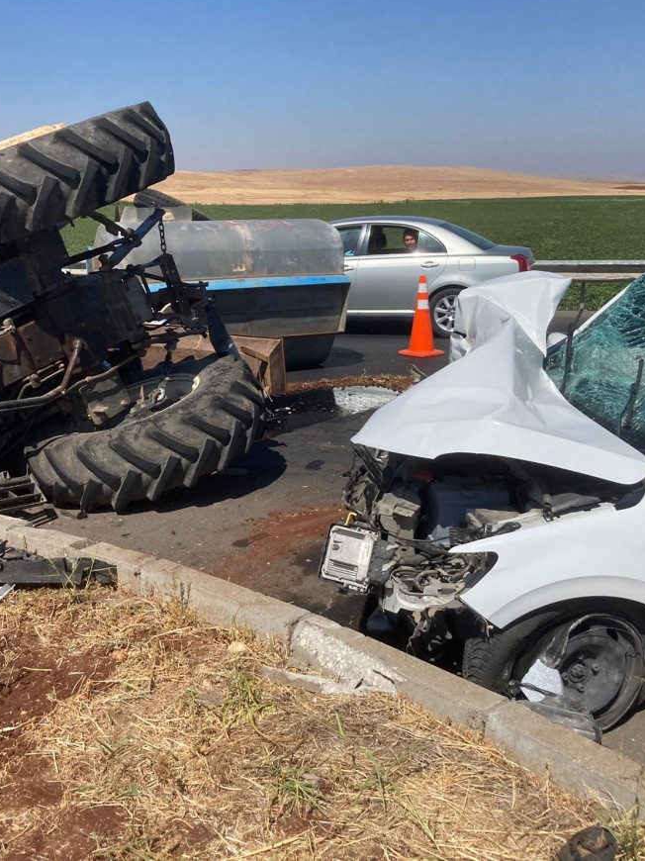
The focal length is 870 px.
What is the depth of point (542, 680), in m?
3.107
